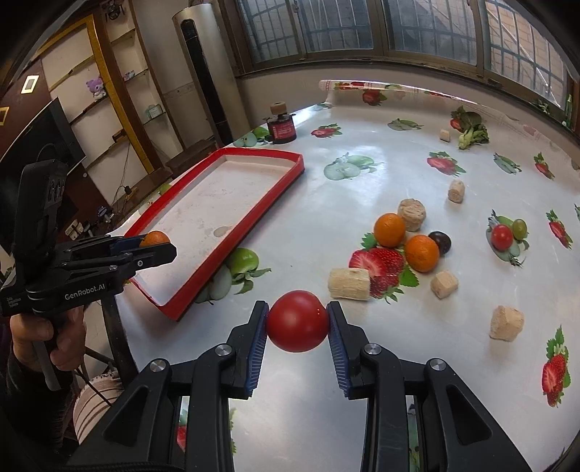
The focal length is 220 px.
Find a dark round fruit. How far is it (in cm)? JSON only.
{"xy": [442, 240], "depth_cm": 19.1}
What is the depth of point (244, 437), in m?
0.132
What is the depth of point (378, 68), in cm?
94.3
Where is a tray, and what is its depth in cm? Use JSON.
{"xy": [234, 186], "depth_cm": 35.6}
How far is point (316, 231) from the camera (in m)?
0.261
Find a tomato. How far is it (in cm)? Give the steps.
Pixel: (297, 321)
Opposite edges: (272, 341), (321, 303)
Apparent size = sqrt((321 - 272)^2 + (341 - 303)^2) = 62 px
Actual size ≈ 3.1 cm
Distance from the camera = focal length * actual size / apparent size = 220 * 3.1 / 62 = 11.0 cm
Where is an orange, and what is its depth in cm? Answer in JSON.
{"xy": [389, 227], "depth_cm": 20.9}
